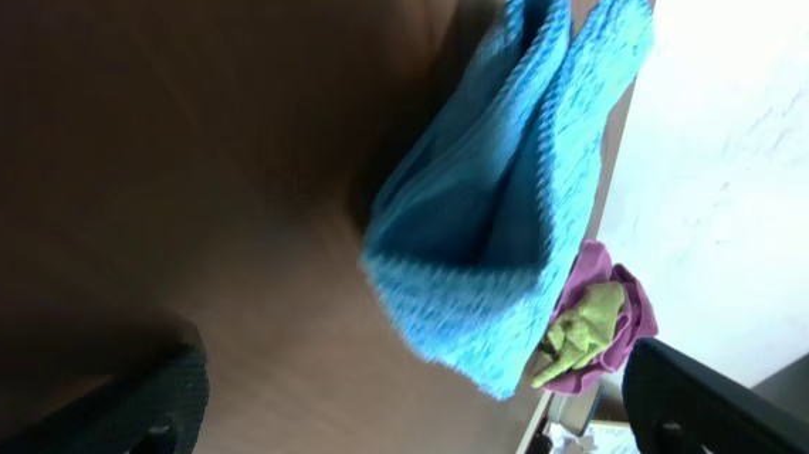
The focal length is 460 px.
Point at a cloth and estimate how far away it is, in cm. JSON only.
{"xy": [481, 206], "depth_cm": 12.2}
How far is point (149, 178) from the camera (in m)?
0.076
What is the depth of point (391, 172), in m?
0.139
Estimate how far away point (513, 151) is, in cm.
12.1
